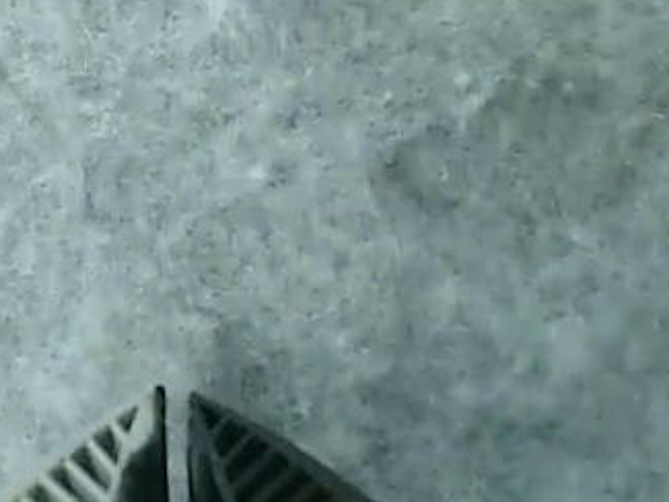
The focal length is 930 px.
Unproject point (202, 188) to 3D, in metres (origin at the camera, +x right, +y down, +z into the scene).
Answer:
(-0.021, -0.010, 0.148)

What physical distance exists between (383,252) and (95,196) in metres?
0.05

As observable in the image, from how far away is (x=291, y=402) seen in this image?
0.459 ft

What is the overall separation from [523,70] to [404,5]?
2.3 centimetres

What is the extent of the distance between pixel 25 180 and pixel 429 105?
66 millimetres

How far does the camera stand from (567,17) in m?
0.16

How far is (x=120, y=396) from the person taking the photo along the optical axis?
13.9 cm

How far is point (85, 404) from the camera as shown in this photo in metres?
0.14

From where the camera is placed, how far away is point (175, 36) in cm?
15.5

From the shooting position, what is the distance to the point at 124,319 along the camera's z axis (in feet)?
0.47

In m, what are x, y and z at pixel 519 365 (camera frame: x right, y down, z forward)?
(0.028, 0.017, 0.142)

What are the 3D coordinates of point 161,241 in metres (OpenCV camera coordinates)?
(-0.027, -0.001, 0.146)

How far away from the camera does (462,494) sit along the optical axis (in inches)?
5.40

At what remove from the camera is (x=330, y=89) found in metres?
0.15

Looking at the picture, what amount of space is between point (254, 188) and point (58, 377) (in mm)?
43

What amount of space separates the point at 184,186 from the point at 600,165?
6.5 cm

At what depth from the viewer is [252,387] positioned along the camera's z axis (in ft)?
0.46

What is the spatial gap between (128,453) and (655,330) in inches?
3.26
